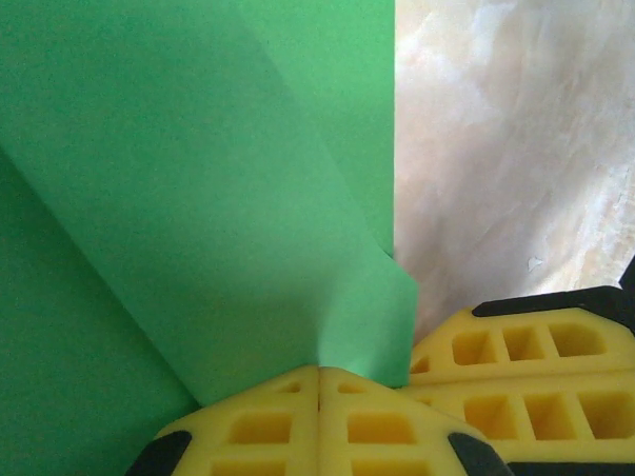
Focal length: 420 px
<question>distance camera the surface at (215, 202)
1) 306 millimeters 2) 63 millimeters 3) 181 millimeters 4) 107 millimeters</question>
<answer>2</answer>
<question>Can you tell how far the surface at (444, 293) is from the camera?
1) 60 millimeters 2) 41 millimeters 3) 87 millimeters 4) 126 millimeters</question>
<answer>4</answer>
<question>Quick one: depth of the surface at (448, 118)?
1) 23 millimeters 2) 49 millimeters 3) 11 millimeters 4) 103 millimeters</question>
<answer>4</answer>
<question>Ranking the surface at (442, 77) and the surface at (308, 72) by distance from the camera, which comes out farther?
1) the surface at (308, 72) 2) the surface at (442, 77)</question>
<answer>2</answer>
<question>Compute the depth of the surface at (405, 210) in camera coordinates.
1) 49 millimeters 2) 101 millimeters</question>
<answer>2</answer>
